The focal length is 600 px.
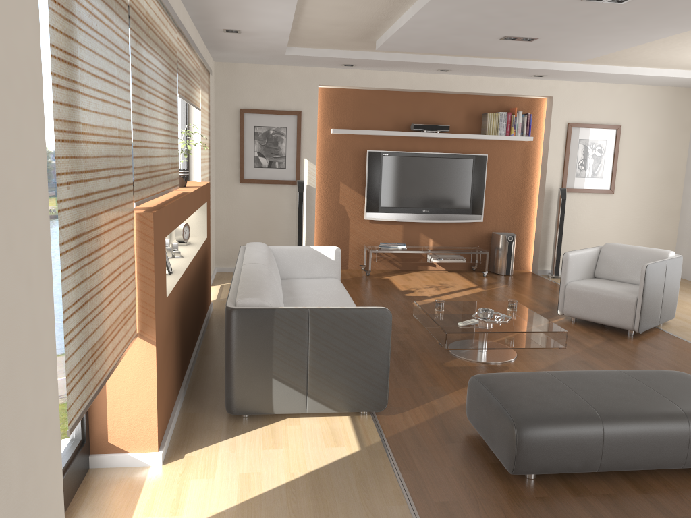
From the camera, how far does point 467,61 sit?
660 cm

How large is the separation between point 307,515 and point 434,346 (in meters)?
2.49

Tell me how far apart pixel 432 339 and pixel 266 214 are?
320 cm

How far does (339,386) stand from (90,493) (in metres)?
1.34

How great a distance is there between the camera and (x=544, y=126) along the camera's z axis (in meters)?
7.84

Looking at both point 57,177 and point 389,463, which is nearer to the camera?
point 57,177

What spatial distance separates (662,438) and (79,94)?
2.82 meters

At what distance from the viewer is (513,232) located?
26.7ft

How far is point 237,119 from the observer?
715 centimetres

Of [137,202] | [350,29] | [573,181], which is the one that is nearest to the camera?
[137,202]

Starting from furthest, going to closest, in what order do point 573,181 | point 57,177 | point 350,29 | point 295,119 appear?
point 573,181
point 295,119
point 350,29
point 57,177

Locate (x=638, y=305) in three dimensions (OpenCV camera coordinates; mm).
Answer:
(2512, 396, 5127)

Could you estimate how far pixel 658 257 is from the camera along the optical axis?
5581mm

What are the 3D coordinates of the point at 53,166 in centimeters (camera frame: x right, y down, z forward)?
(-117, -37, 239)

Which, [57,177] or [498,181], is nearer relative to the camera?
[57,177]

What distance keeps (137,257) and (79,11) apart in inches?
44.7

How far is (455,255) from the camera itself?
7841 millimetres

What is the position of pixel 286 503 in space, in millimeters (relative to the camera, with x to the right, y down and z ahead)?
(-253, 1050, 2569)

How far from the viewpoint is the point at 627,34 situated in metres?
4.79

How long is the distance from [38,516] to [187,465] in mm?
1305

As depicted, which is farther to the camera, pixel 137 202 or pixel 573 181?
pixel 573 181

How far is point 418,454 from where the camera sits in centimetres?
303

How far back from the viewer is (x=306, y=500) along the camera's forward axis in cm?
259
